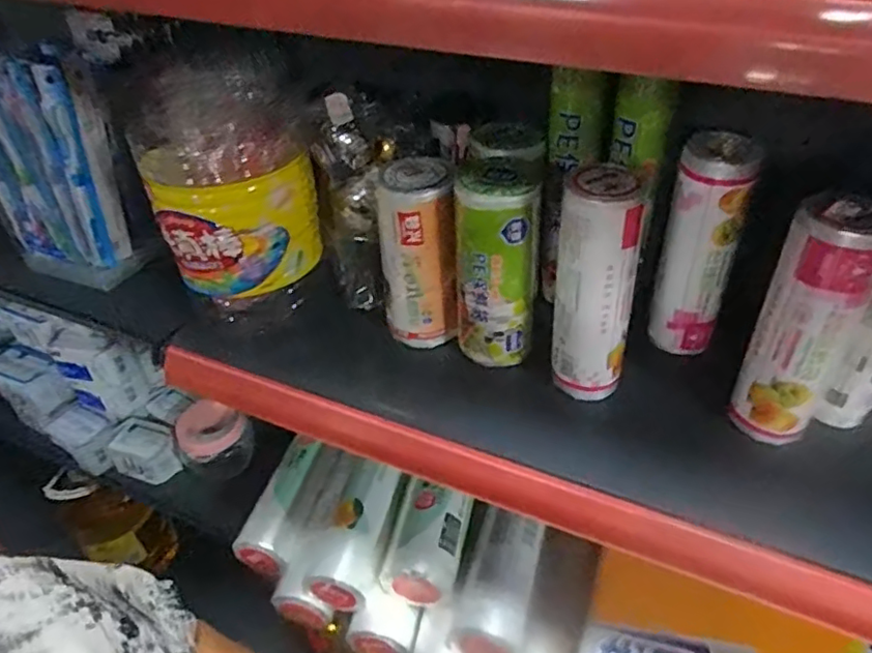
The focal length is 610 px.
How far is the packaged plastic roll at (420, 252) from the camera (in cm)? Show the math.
Endpoints: (413, 156), (421, 349)
Actual span ≈ 18.4 cm
Span in the image = sqrt((421 - 413)^2 + (349 - 156)^2) = 193 px
Distance from the camera = focal length * actual span / span in the image = 610 * 18.4 / 193 = 58.2 cm
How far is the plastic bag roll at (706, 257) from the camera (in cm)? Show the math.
Endpoints: (730, 132), (665, 354)
Actual span ≈ 20.5 cm
Span in the image = sqrt((730 - 665)^2 + (354 - 132)^2) = 231 px
Distance from the camera = focal length * actual span / span in the image = 610 * 20.5 / 231 = 54.1 cm
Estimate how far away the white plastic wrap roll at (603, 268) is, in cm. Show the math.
Endpoints: (608, 163), (582, 401)
Actual span ≈ 19.5 cm
Span in the image = sqrt((608 - 582)^2 + (401 - 163)^2) = 239 px
Distance from the camera = focal length * actual span / span in the image = 610 * 19.5 / 239 = 49.8 cm
